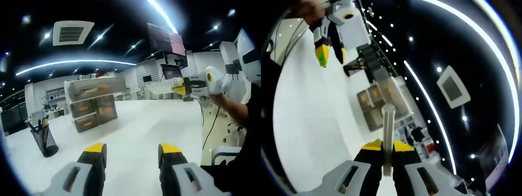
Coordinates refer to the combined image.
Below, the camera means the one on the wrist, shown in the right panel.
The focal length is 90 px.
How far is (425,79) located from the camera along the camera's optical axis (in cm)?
352.3

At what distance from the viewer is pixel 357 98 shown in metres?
0.444

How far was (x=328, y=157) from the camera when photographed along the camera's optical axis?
0.105 metres

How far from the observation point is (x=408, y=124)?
504.6 centimetres

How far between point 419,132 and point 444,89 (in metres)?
1.760

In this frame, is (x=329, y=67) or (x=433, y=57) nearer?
(x=329, y=67)

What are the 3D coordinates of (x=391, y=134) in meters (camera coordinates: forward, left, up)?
(0.090, -0.003, -0.037)

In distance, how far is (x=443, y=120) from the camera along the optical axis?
323.8 cm

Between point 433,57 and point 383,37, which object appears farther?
point 383,37

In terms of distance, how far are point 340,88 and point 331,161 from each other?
26.5 cm

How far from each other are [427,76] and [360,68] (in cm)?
343.5

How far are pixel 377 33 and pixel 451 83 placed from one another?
574.4cm

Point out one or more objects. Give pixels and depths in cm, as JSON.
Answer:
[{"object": "pale grey pen", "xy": [388, 122], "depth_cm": 9.1}, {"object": "dark pen holder", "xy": [354, 67], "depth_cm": 44.1}]

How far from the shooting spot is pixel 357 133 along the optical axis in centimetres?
28.1

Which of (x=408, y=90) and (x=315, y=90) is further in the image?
(x=408, y=90)

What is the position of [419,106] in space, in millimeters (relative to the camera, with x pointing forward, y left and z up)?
(5344, -1922, -321)

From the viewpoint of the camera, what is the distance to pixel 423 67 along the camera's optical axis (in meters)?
3.250

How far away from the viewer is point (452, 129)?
2.772 meters
